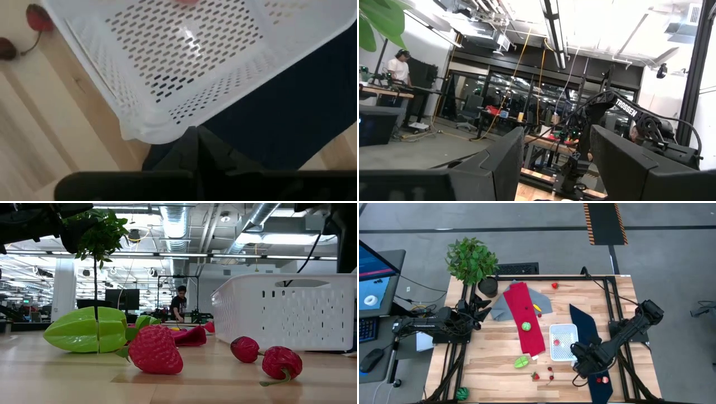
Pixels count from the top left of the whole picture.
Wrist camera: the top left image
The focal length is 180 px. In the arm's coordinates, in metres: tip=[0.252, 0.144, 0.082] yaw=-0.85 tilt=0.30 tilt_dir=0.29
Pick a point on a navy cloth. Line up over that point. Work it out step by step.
Navy cloth: pixel (268, 111)
Spot straight below the gripper: (178, 111)
Error right in the image ≈ 0.109 m
Error up in the image ≈ -0.004 m
Image right, in the arm's axes = (cos(yaw), sin(yaw)) = (cos(-0.85), sin(-0.85)) = (0.660, -0.751)
Image up, in the arm's axes = (-sin(yaw), cos(yaw)) = (0.751, 0.660)
Move = error right * image right + error up * image up = 0.109 * (0.660, -0.751) + (-0.004) * (0.751, 0.660) = (0.069, -0.084) m
Goal = tip + move = (0.252, 0.144) + (0.069, -0.084) = (0.321, 0.060) m
Distance to move = sqrt(0.069^2 + (-0.084)^2) = 0.109 m
Lined up already (within 0.02 m)? 0.109 >= 0.02, so no
